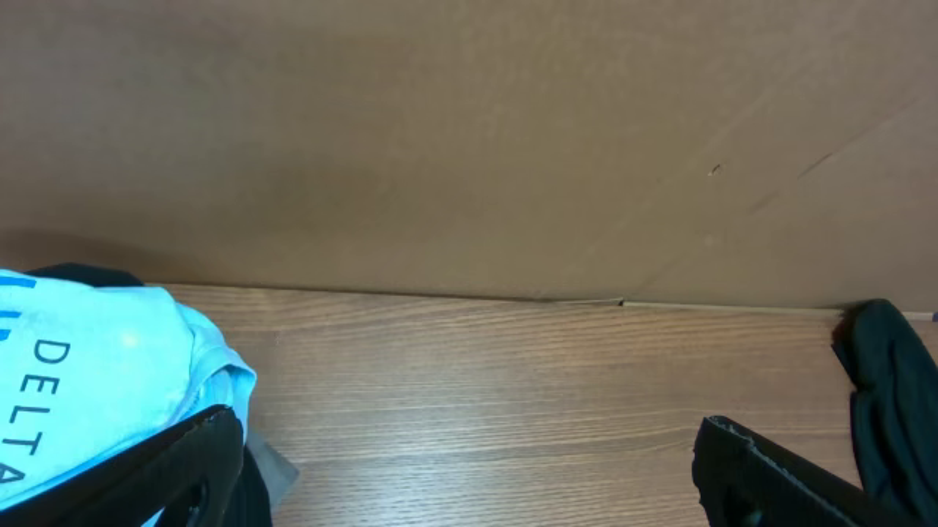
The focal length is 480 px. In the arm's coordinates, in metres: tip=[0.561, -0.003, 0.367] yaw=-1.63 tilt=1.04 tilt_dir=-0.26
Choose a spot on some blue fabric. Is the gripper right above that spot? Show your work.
Blue fabric: at (119, 360)
Going straight down, the gripper lands at: (320, 521)
Gap right in the picture ~ -0.136 m
Gap up in the picture ~ 0.071 m
Picture right, in the arm's axes = (cos(yaw), sin(yaw)) = (cos(-1.63), sin(-1.63)) = (-0.059, -0.998)
Picture up, in the arm's axes = (-sin(yaw), cos(yaw)) = (0.998, -0.059)
Move = gap right * picture right + gap up * picture up = -0.136 * (-0.059, -0.998) + 0.071 * (0.998, -0.059) = (0.079, 0.132) m
Goal = tip + move = (0.561, -0.003) + (0.079, 0.132) = (0.640, 0.129) m
Distance to move = sqrt(0.079**2 + 0.132**2) = 0.154 m
Lined up (within 0.02 m)? 0.154 >= 0.02, so no
